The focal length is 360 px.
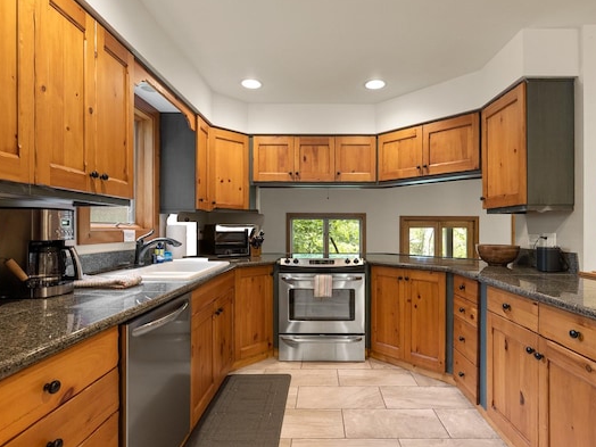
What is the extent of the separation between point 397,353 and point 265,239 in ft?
6.14

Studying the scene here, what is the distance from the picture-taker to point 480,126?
2.78m

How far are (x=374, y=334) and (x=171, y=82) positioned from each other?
2551 millimetres

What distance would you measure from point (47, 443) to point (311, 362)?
2.40 meters

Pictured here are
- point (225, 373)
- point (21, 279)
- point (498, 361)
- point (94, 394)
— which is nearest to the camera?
point (94, 394)

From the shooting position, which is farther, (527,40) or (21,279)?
(527,40)

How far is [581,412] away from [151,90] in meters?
2.84

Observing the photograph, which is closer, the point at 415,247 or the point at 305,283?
the point at 305,283

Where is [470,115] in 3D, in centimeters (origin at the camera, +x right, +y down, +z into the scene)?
(139, -87, 284)

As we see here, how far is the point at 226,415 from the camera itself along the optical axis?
2240 mm

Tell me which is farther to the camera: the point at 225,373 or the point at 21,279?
the point at 225,373

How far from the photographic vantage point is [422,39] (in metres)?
2.37

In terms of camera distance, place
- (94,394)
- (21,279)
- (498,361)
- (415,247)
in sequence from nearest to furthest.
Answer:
(94,394)
(21,279)
(498,361)
(415,247)

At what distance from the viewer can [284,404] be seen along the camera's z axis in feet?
7.75

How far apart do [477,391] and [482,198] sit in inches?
54.5

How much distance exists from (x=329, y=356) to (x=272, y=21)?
258 cm

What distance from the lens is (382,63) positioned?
2.73 metres

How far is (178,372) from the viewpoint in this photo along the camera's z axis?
1.76 m

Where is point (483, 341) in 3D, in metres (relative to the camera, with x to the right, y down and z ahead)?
(1.17, 0.74, 2.19)

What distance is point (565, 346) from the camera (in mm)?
1370

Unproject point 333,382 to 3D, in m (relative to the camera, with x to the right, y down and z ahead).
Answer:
(0.27, 1.20, 2.69)

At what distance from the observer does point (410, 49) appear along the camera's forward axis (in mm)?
2517
